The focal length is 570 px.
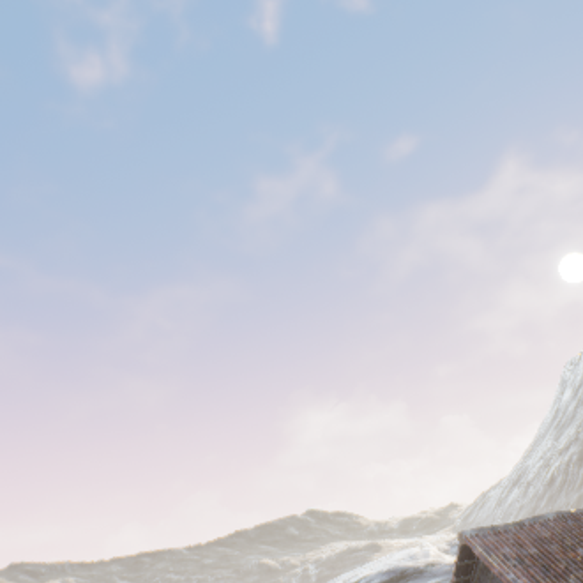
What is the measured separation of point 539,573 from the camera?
12.6 metres

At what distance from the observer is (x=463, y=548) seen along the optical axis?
14.1m

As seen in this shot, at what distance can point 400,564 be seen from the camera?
3105 centimetres

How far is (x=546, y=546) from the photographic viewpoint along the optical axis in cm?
1372

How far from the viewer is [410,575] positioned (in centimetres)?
2965

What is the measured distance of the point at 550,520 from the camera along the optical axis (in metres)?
14.9

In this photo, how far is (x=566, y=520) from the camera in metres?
14.9
